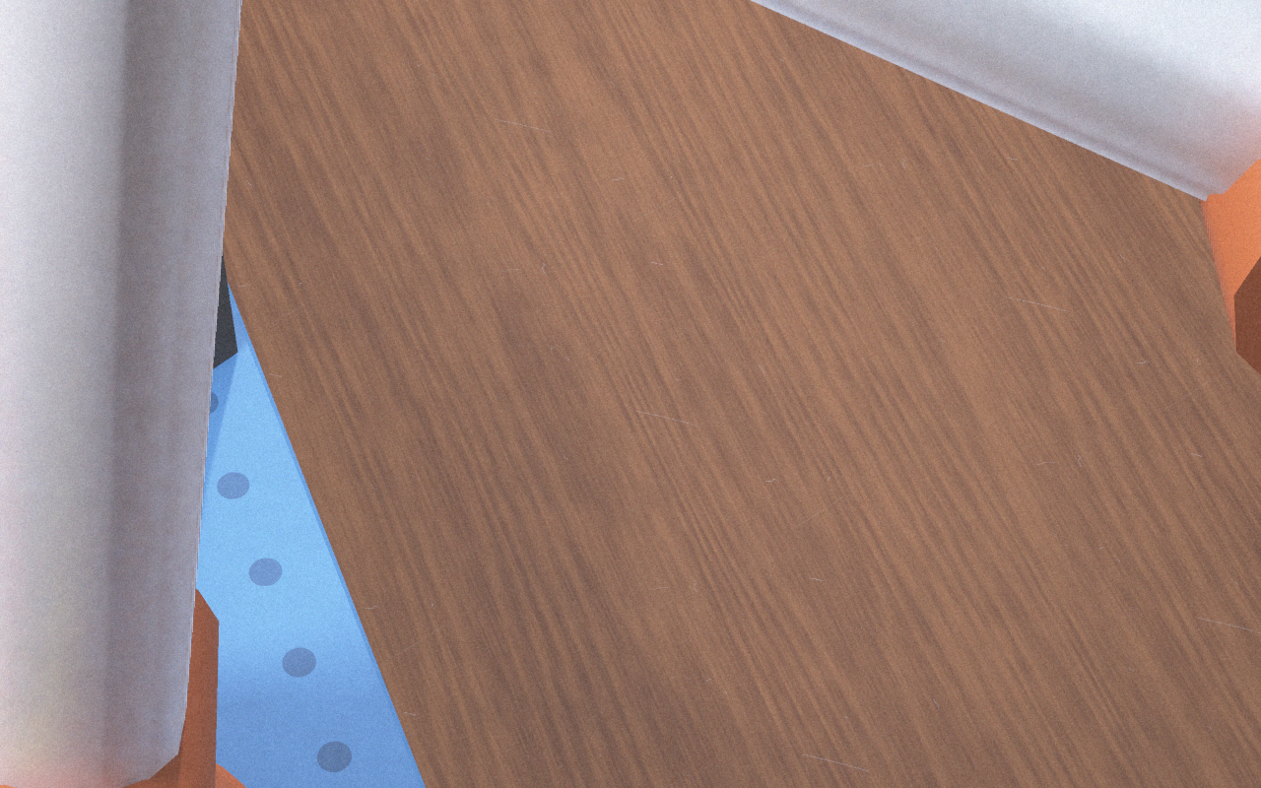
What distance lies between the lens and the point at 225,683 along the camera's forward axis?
1.092 metres

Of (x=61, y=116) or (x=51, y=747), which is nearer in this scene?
(x=61, y=116)

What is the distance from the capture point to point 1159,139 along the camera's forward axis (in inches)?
23.40

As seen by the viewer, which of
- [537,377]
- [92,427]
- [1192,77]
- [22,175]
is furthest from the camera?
[537,377]

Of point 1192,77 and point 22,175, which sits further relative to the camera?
point 22,175

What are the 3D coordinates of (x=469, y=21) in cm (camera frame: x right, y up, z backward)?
(-12.7, 29.4, -213.5)

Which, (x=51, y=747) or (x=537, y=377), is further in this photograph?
(x=537, y=377)

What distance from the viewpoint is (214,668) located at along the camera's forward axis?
0.940 meters

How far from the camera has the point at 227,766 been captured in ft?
3.510

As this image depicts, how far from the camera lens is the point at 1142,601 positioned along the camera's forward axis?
1.838 metres

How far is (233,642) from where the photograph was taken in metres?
1.103

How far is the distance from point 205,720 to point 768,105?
1.244 meters

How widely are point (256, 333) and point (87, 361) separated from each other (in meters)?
1.279

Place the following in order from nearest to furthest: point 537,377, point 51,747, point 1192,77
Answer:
point 1192,77
point 51,747
point 537,377

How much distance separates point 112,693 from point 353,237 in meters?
1.206

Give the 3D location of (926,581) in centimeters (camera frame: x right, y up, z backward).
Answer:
(20.1, -12.8, -184.3)

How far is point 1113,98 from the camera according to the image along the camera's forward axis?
58.3 centimetres

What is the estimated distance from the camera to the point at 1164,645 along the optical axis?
1.818 metres

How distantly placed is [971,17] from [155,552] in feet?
1.027

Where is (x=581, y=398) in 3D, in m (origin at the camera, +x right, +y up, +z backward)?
(-0.035, -0.003, -1.924)

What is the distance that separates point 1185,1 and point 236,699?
62.1 centimetres

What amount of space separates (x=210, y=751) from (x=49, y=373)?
271 mm

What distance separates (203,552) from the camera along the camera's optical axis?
1.128 meters
